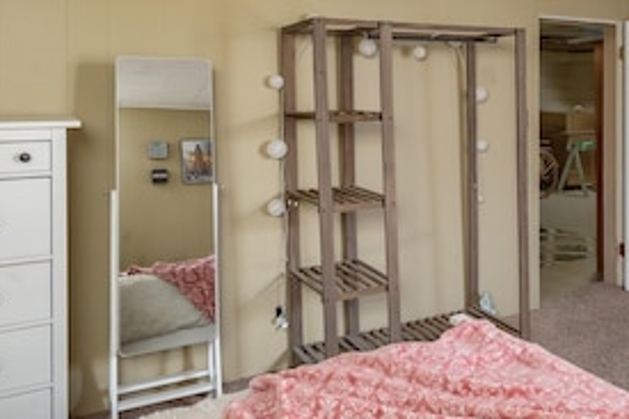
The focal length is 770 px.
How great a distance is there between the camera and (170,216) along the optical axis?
3.54m

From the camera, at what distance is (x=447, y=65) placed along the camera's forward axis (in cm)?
439

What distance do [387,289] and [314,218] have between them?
2.26 ft

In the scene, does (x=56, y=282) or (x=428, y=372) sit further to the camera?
(x=56, y=282)

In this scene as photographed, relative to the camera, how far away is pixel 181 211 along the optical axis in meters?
3.57

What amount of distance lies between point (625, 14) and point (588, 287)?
6.23 feet

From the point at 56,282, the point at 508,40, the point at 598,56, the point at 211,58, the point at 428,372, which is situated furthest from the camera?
the point at 598,56

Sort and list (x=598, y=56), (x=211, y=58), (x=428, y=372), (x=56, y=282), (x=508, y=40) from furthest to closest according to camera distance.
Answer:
(x=598, y=56)
(x=508, y=40)
(x=211, y=58)
(x=56, y=282)
(x=428, y=372)

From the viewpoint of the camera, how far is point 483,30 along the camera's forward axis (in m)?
3.76

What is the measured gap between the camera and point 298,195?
3.79 metres

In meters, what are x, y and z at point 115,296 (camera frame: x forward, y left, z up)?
(3.45, 0.83, -0.38)

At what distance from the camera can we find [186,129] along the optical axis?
11.8ft

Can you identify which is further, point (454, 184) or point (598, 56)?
point (598, 56)

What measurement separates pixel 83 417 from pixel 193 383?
48cm

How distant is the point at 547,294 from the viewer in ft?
17.2

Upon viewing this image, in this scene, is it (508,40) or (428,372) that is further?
(508,40)

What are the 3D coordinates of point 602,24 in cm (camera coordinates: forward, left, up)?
(502, -192, 124)

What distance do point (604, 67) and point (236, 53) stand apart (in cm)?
287

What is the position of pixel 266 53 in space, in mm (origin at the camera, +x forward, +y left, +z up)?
(3885, 209, 735)

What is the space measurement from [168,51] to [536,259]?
2.60 meters

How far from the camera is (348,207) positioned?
352 centimetres

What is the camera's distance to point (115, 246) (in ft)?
11.3

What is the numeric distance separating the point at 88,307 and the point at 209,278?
522 millimetres
